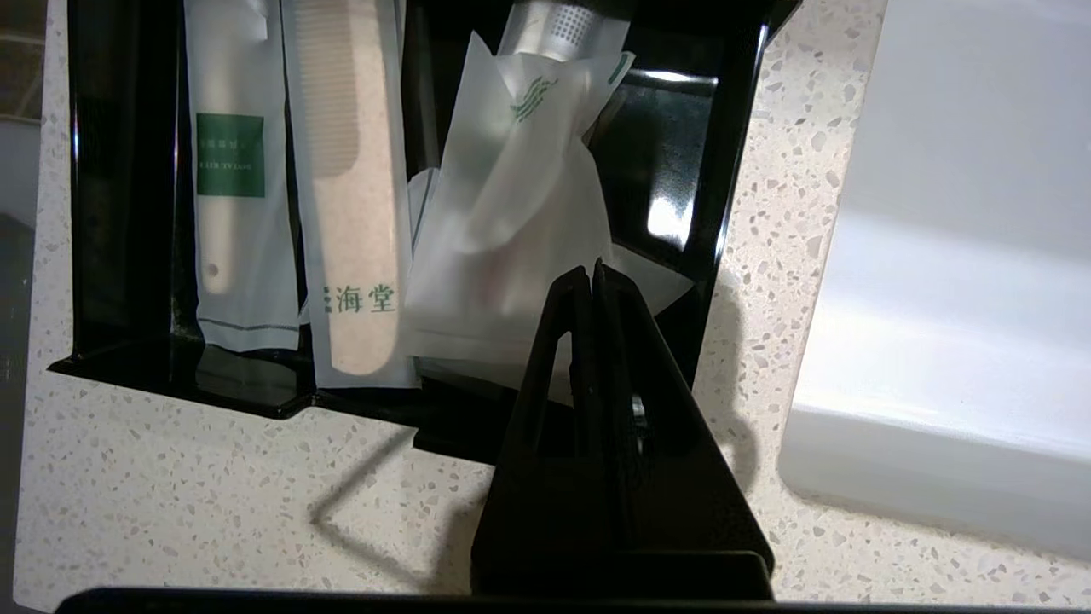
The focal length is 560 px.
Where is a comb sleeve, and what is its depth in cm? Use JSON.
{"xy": [354, 213], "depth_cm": 18.1}
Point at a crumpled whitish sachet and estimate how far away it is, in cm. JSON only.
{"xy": [511, 239], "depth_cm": 16.2}
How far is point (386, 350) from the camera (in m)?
0.186
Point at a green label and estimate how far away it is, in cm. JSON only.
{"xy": [230, 170], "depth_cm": 19.6}
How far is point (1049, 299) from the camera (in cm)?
19.7
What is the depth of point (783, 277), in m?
0.203
